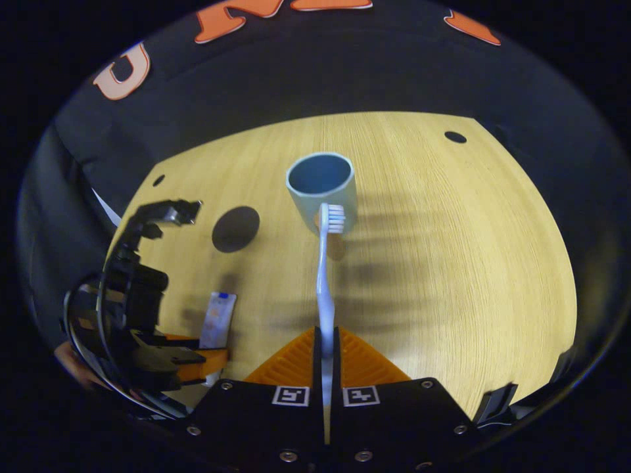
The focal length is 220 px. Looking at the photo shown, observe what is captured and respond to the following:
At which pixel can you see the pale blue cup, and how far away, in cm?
(321, 184), 28.9 cm

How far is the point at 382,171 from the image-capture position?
33.4 cm

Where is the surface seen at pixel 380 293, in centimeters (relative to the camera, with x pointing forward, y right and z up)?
(23.4, 7.7, -7.6)

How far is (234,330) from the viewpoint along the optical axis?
0.242 metres

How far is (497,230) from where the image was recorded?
0.235 metres

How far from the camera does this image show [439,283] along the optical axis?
223 mm

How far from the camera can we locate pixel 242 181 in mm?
393

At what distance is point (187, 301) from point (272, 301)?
15.4 centimetres

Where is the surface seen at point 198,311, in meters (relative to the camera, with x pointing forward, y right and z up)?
(0.267, -0.179, -0.126)

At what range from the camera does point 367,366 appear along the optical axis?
85mm

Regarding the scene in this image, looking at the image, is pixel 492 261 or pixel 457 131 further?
pixel 457 131

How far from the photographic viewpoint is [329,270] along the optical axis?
0.263 meters

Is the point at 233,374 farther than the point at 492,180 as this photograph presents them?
No

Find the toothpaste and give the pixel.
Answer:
[218, 318]

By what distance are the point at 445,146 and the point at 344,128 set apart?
228 mm

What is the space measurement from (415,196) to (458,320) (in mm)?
212

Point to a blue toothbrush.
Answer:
(323, 282)

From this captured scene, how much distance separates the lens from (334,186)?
29.2cm

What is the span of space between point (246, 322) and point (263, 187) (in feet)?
0.850

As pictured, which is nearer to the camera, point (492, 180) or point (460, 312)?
point (460, 312)
